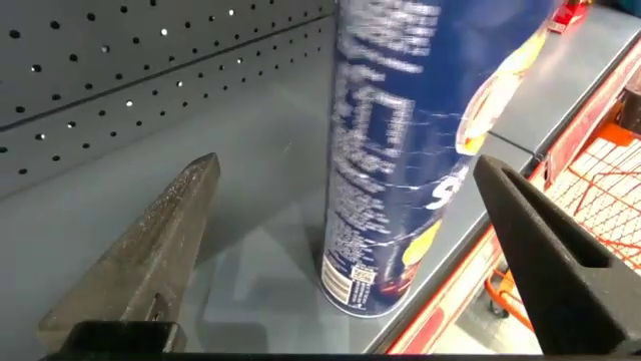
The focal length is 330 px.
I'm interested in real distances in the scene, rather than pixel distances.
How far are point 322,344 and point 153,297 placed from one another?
152mm

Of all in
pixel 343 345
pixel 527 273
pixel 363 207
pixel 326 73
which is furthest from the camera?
pixel 326 73

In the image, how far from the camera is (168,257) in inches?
3.28

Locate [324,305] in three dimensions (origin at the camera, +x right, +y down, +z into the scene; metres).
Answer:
(0.003, 0.080, 0.220)

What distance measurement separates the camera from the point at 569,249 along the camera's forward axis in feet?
0.279

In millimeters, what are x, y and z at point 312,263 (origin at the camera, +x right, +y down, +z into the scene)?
(-5, 57, 241)

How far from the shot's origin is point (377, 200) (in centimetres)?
14.1

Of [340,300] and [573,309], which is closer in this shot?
[573,309]

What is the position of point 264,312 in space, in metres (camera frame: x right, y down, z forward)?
(-0.036, 0.083, 0.215)

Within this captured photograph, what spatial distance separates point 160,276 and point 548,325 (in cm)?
9.8

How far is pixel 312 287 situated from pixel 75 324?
0.578 feet

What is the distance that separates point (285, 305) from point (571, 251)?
6.77 inches

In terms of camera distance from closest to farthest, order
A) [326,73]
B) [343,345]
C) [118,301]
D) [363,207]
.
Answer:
[118,301], [363,207], [343,345], [326,73]

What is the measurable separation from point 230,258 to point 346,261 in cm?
10.2

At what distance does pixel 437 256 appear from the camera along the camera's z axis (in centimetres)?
24.7

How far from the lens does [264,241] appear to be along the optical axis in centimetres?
25.1

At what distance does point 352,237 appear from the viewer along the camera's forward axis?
0.534 ft

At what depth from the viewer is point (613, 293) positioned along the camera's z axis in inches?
2.84

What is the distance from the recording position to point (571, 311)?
7.8 cm

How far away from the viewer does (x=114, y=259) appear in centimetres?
7.7

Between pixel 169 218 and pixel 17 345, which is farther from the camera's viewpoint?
pixel 17 345

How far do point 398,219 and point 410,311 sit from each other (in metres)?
0.105

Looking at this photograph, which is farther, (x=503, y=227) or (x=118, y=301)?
(x=503, y=227)
